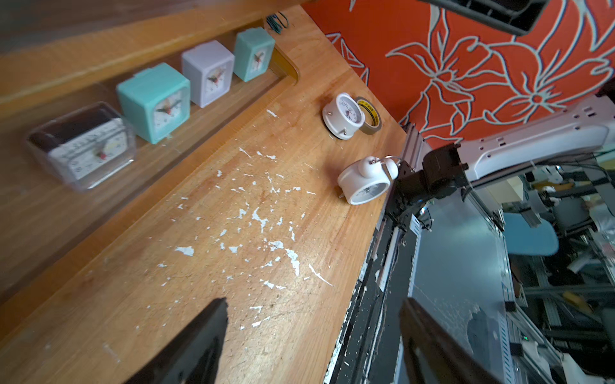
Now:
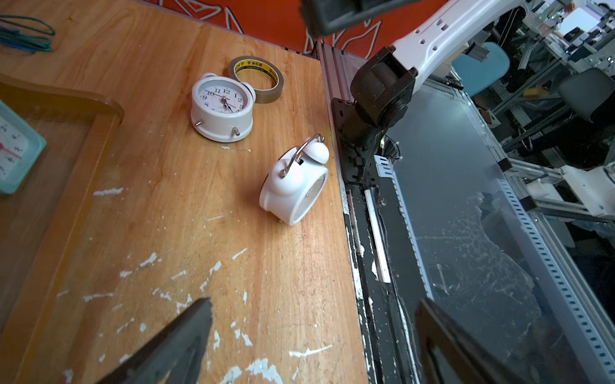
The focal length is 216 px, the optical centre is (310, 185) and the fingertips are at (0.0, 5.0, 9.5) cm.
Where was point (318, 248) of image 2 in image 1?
[352, 230]
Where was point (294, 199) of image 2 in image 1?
[364, 183]
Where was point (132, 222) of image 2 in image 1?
[273, 134]
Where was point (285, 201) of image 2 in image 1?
[359, 180]
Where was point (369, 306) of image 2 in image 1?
[362, 290]
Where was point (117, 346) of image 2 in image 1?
[241, 180]
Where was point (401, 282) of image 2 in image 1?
[390, 297]
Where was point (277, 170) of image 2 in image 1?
[369, 159]
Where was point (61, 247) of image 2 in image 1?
[250, 118]
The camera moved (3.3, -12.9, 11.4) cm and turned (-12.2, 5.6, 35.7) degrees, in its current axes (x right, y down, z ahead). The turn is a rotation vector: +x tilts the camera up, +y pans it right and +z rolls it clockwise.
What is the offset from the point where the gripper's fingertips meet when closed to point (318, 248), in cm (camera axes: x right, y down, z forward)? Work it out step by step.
Match in image 1: (352, 230)
Lens distortion: small
Corrected for the turn = (352, 230) rotated by (12.2, -5.6, -35.7) degrees = (335, 160)
Parallax in y = 160 - 248 = -88 px
Pixels from centre = 160 - 185 = -25 px
Depth = (focal length · move down - pixels from centre · move ahead) / parallax = (216 · (-12.9) - (-25) · 11.4) / (-88) = (-2786.4 - (-285)) / (-88) = -2501.4 / (-88) = 28.4 cm
Right of the camera ≈ 1.1 cm
Down from the camera ≈ 7.7 cm
Offset = (right, down, depth) - fingertips = (1.1, 7.7, 28.4) - (0.0, 5.0, 9.5) = (1.1, 2.7, 18.9) cm
Would the fingertips close on that exact spot? no
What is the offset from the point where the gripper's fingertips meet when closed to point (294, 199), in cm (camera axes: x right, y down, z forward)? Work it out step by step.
Match in image 1: (364, 183)
Lens distortion: small
Corrected for the turn = (364, 183) rotated by (12.2, -5.6, -35.7) degrees = (319, 114)
Parallax in y = 114 - 199 = -85 px
Pixels from centre = 114 - 185 = -71 px
Depth = (focal length · move down - pixels from centre · move ahead) / parallax = (216 · (-12.9) - (-71) · 11.4) / (-85) = (-2786.4 - (-809.4)) / (-85) = -1977 / (-85) = 23.3 cm
Right of the camera ≈ -1.8 cm
Down from the camera ≈ 1.3 cm
Offset = (right, down, depth) - fingertips = (-1.8, 1.3, 23.3) - (0.0, 5.0, 9.5) = (-1.8, -3.7, 13.8) cm
Would the fingertips close on that exact spot? no
